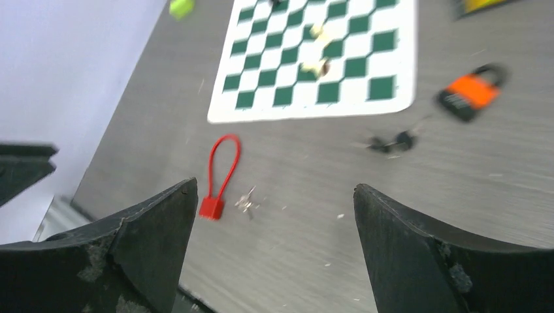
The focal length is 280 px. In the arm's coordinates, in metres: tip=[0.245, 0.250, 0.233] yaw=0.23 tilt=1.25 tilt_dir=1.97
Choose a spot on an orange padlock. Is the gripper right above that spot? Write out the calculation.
Orange padlock: pixel (470, 94)
Going straight down, the gripper lands at: (364, 225)
Error right in the image ≈ 0.131 m
Error up in the image ≈ 0.131 m
Image right, in the arm's axes = (cos(yaw), sin(yaw)) = (cos(0.23), sin(0.23)) = (0.974, 0.228)
Image up, in the arm's axes = (-sin(yaw), cos(yaw)) = (-0.228, 0.974)
Move = error right × image right + error up × image up = 0.131 × (0.974, 0.228) + 0.131 × (-0.228, 0.974) = (0.098, 0.157) m
New position = tip + move = (0.245, 0.250) + (0.098, 0.157) = (0.343, 0.407) m
Length of the move = √(0.098² + 0.157²) = 0.185 m
Lined up (within 0.02 m)? 0.185 ≥ 0.02, so no
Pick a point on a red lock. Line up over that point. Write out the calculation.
Red lock: pixel (212, 205)
Going straight down, the gripper lands at: (364, 225)
Error right in the image ≈ -0.222 m
Error up in the image ≈ 0.039 m
Image right, in the arm's axes = (cos(yaw), sin(yaw)) = (cos(0.23), sin(0.23)) = (0.974, 0.228)
Image up, in the arm's axes = (-sin(yaw), cos(yaw)) = (-0.228, 0.974)
Move = error right × image right + error up × image up = -0.222 × (0.974, 0.228) + 0.039 × (-0.228, 0.974) = (-0.225, -0.013) m
New position = tip + move = (0.245, 0.250) + (-0.225, -0.013) = (0.020, 0.237) m
Length of the move = √((-0.225)² + (-0.013)²) = 0.225 m
Lined up before moving (within 0.02 m)? 0.225 ≥ 0.02, so no
